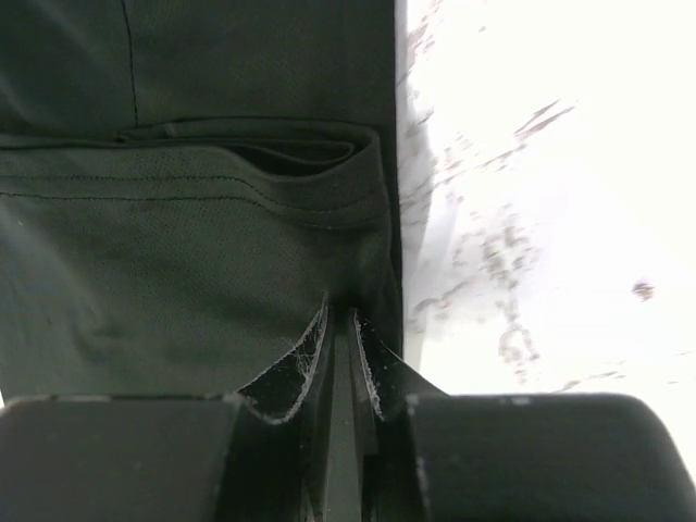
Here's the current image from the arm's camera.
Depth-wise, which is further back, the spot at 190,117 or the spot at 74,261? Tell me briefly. I think the spot at 74,261.
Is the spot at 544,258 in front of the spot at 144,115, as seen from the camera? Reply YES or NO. YES
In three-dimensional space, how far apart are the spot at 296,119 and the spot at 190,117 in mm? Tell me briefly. The distance is about 41 mm.
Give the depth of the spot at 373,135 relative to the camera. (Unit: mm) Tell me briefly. Roughly 130 mm.
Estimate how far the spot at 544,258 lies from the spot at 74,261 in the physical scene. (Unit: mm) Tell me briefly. 186 mm or so.
